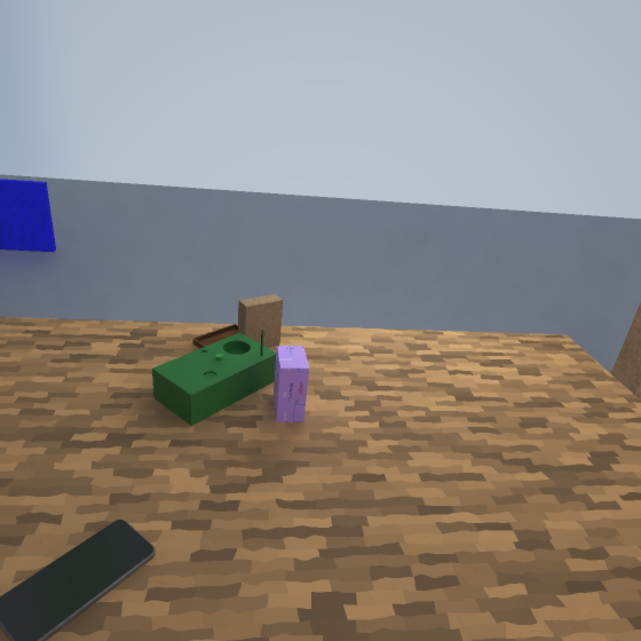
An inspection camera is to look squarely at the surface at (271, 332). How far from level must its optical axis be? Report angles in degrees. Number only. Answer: 0
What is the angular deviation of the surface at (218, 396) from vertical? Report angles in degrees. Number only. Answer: 0
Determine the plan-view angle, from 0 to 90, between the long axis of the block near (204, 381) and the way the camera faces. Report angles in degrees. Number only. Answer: 37
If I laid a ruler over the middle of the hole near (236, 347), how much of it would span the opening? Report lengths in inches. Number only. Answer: 1.9
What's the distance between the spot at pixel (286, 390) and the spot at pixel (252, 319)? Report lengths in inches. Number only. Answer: 8.6
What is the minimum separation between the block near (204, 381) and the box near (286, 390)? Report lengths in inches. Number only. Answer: 1.3
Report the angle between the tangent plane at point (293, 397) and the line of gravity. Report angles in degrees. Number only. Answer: 0
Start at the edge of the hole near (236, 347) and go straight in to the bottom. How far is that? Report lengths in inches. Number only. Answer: 0.7
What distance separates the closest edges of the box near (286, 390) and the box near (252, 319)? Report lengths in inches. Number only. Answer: 5.9
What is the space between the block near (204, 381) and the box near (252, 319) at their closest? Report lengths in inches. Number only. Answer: 0.9
